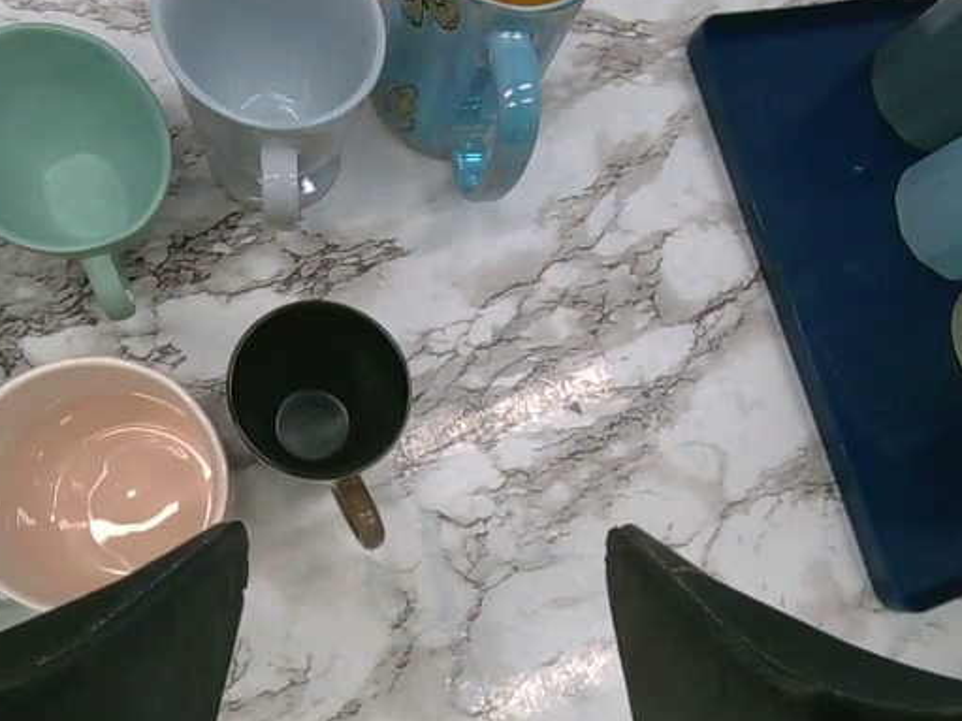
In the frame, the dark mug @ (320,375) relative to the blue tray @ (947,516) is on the left.
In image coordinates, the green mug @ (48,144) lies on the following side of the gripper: left.
